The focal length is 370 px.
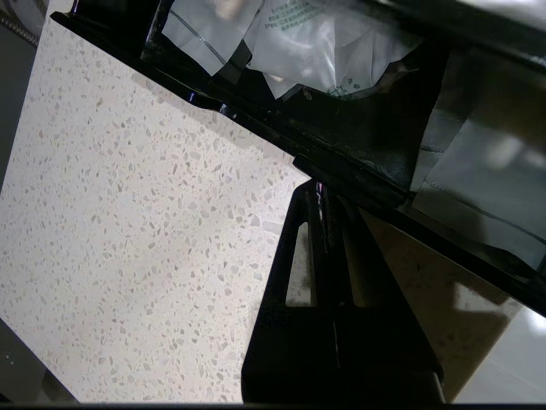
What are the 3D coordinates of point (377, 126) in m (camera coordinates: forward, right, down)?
(0.131, 0.038, -0.029)

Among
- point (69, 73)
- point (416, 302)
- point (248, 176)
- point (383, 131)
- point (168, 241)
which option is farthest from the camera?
point (69, 73)

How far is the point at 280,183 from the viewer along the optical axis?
178 mm

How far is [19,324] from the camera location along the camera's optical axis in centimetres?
28.6

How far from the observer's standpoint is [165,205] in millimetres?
212

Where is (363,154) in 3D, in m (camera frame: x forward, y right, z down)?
(0.135, 0.034, -0.019)

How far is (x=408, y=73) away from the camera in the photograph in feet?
0.40

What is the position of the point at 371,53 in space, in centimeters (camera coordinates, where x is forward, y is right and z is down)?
(12.4, 3.4, -5.3)

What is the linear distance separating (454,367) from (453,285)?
3.5 cm

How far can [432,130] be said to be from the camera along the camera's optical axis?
4.72 inches

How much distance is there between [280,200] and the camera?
0.18 m

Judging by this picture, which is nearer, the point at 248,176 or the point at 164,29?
the point at 164,29

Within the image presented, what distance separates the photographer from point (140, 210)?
0.725ft

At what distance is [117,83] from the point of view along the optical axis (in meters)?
0.22

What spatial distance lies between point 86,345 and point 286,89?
0.22 m

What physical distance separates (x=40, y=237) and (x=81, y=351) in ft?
0.28

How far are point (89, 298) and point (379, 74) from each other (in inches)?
8.94

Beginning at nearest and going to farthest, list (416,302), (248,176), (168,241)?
1. (416,302)
2. (248,176)
3. (168,241)

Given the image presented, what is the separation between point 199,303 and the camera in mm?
206

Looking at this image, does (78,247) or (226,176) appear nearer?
(226,176)

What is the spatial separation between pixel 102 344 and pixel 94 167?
0.12 meters

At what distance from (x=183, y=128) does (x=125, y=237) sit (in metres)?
0.08
